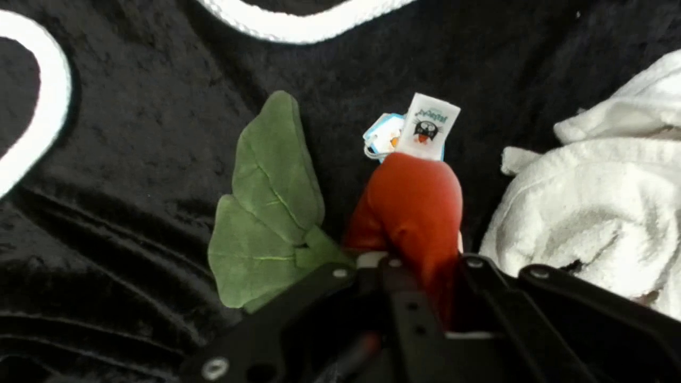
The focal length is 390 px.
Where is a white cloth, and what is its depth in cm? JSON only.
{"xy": [589, 209], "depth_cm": 21.4}
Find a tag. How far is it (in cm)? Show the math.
Location: (433, 113)
Endpoints: (404, 121), (446, 135)
Size in pixels = sqrt((446 - 404)^2 + (135 - 121)^2) = 44 px
True size ≈ 2.8 cm
Distance = focal length * true size / size in pixels = 390 * 2.8 / 44 = 24.8 cm
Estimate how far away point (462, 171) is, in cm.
24.6
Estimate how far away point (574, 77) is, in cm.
23.0
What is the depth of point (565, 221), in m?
0.218
